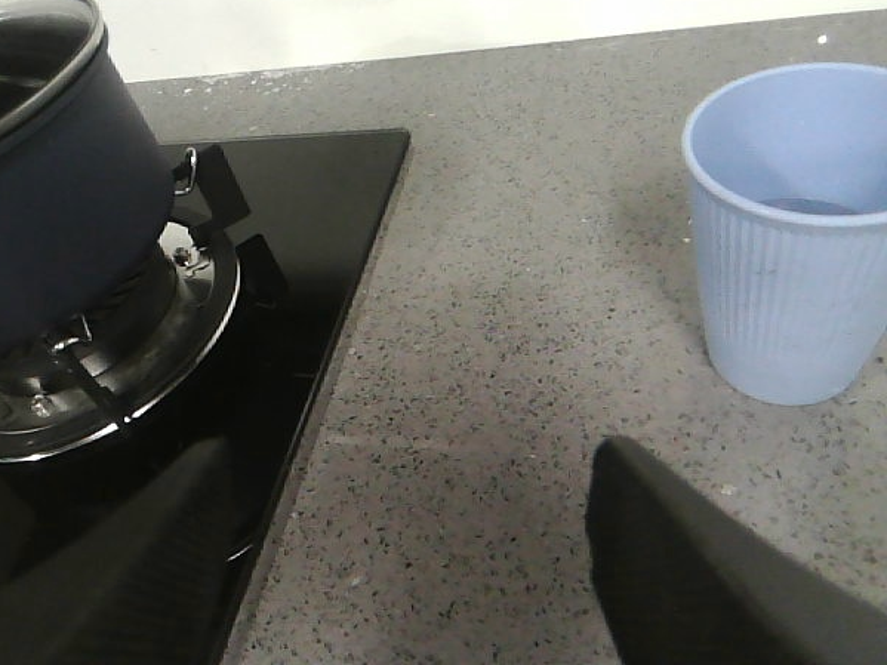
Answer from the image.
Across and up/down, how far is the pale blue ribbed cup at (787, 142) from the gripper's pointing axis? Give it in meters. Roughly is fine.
Right: 0.13 m, then up: 0.03 m.
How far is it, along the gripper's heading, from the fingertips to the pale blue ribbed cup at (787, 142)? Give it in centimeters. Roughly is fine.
Roughly 17 cm.
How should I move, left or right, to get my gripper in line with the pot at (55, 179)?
Left.
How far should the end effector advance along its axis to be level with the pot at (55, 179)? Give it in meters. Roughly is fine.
Roughly 0.18 m.
